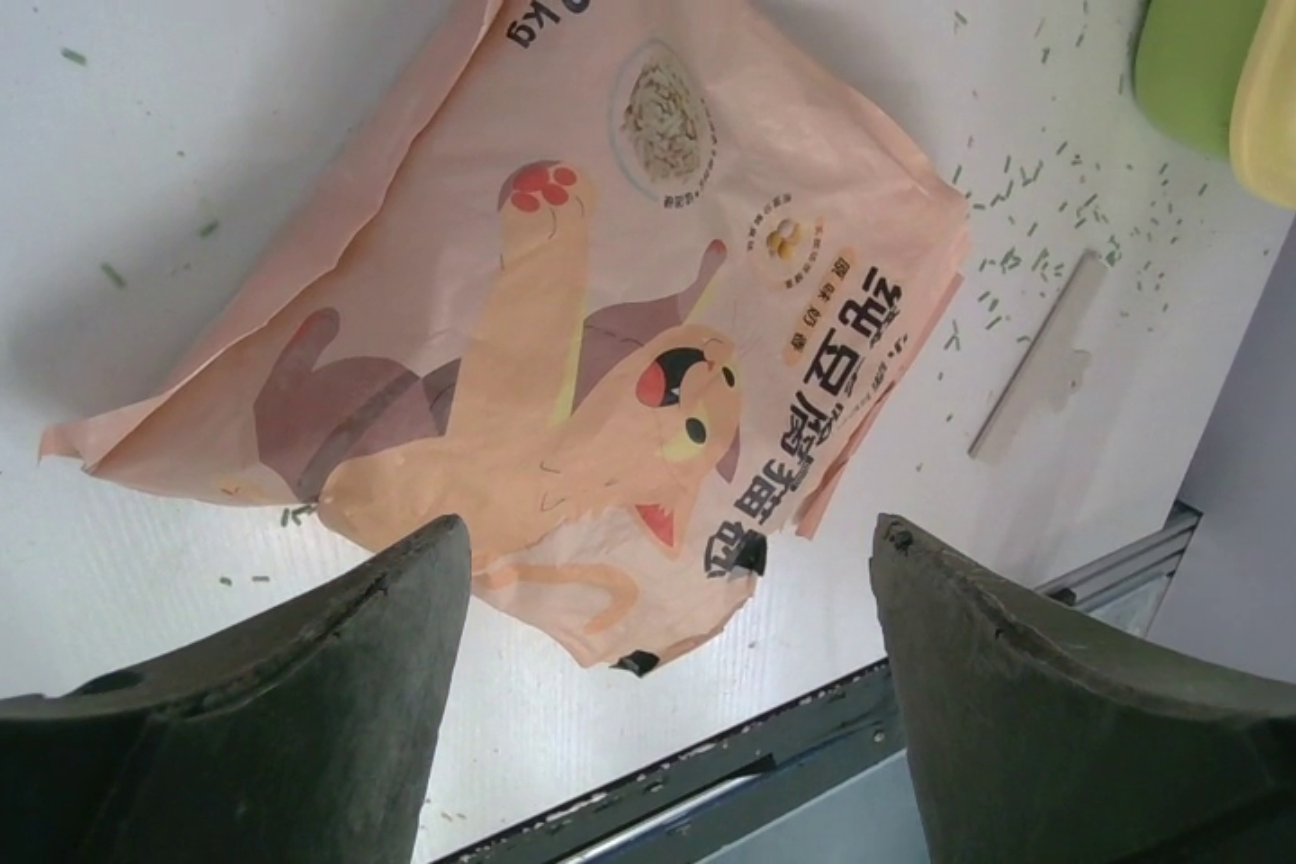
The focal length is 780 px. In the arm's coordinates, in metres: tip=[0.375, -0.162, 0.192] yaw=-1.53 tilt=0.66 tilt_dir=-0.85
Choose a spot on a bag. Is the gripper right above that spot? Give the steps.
Bag: at (569, 332)
Spot straight below the gripper: (472, 338)
Gap right in the image: about 0.031 m
Gap up in the image: about -0.003 m
Image right, in the arm's axes = (cos(yaw), sin(yaw)) = (cos(-1.53), sin(-1.53)) = (0.041, -0.999)
Image up, in the arm's axes = (-sin(yaw), cos(yaw)) = (0.999, 0.041)
Move = gap right * image right + gap up * image up = 0.031 * (0.041, -0.999) + (-0.003) * (0.999, 0.041) = (-0.002, -0.031) m
New position = tip + move = (0.375, -0.162) + (-0.002, -0.031) = (0.373, -0.193) m
Distance to move = sqrt((-0.002)^2 + (-0.031)^2) = 0.031 m
Lined up (within 0.02 m)? 0.031 >= 0.02, so no
